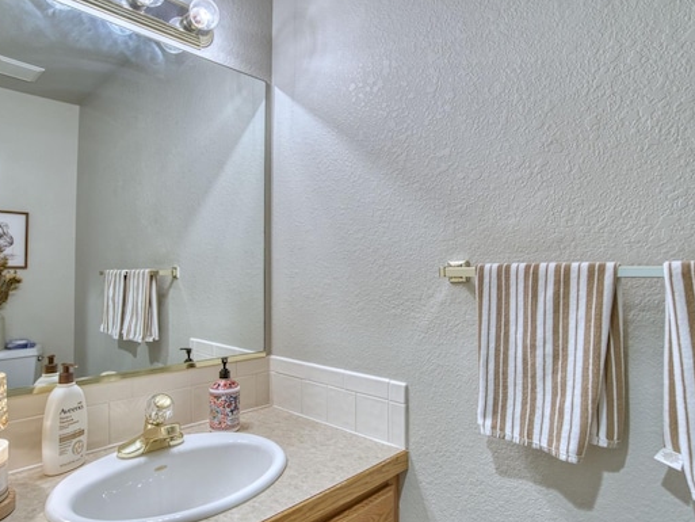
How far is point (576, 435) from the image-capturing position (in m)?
0.72

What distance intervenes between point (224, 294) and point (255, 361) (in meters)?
0.25

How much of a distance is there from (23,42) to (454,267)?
1179 mm

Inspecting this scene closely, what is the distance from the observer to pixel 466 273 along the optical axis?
2.99ft

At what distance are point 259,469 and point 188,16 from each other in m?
1.29

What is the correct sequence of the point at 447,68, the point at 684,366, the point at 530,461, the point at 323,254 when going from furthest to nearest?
the point at 323,254
the point at 447,68
the point at 530,461
the point at 684,366

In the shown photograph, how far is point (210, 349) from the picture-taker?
1.33m

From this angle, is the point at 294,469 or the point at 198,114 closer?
the point at 294,469

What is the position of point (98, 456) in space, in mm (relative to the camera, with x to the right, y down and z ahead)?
(-605, 474, 983)

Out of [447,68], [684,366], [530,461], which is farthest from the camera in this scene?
[447,68]

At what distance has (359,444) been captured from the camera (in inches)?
42.4

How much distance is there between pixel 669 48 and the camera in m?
0.71

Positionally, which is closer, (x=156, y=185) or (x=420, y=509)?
(x=420, y=509)

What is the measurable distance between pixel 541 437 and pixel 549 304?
10.0 inches

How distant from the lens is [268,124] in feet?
4.86

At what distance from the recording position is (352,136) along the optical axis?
3.93 feet

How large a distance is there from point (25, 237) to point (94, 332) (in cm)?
29

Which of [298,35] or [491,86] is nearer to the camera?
[491,86]

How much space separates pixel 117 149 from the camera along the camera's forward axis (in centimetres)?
117

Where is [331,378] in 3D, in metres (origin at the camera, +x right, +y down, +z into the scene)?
(-0.05, 0.35, 1.21)

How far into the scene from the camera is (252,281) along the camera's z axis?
1431 millimetres

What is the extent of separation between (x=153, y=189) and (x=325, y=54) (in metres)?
0.68

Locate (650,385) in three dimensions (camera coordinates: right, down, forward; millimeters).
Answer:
(533, 219, 712)
